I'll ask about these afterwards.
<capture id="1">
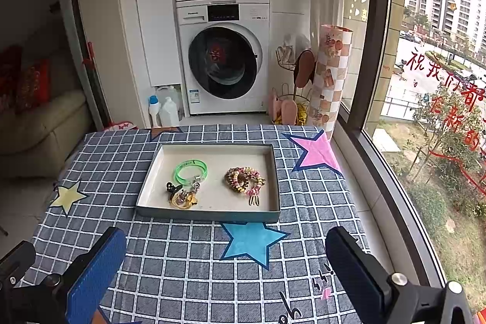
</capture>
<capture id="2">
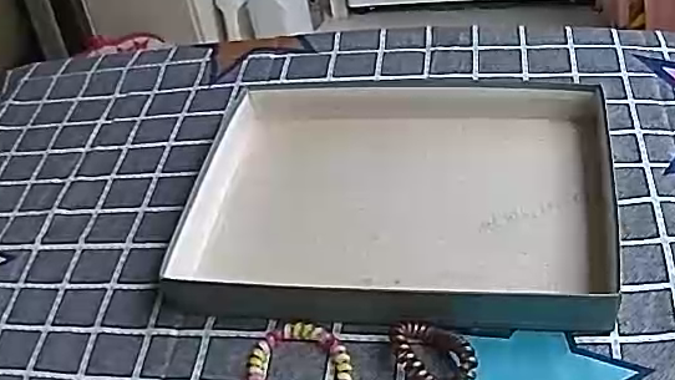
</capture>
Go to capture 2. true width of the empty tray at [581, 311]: 30.3 cm.
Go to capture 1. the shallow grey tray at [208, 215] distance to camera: 45.2 cm.
